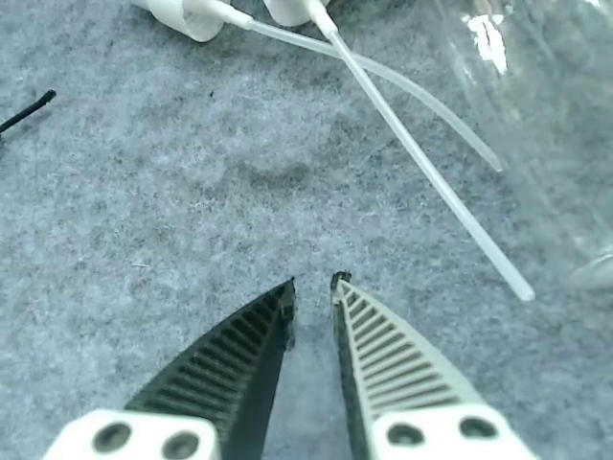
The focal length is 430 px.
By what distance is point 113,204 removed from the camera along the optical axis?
0.527ft

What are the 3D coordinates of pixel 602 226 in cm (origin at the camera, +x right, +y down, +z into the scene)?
(8.1, -0.1, 11.9)

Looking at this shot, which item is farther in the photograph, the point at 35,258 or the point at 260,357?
the point at 35,258

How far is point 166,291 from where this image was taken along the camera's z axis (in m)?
0.153

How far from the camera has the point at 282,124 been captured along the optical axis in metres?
0.144

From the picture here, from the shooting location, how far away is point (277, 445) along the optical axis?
0.139 m

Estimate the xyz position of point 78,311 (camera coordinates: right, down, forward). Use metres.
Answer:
(-0.085, 0.031, 0.162)

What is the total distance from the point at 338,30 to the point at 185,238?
86 mm

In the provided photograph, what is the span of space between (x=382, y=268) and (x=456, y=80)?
0.061 m

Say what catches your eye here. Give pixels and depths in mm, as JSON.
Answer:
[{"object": "dip tubes", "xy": [421, 163], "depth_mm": 121}]

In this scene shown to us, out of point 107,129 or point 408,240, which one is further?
point 107,129

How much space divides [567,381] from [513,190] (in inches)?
2.16

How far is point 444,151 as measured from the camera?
130 millimetres

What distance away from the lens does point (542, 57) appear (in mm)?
124

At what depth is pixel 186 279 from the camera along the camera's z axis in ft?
0.495

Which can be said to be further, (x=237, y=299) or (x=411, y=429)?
(x=237, y=299)

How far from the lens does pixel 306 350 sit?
138 millimetres

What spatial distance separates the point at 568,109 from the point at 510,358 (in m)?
0.072
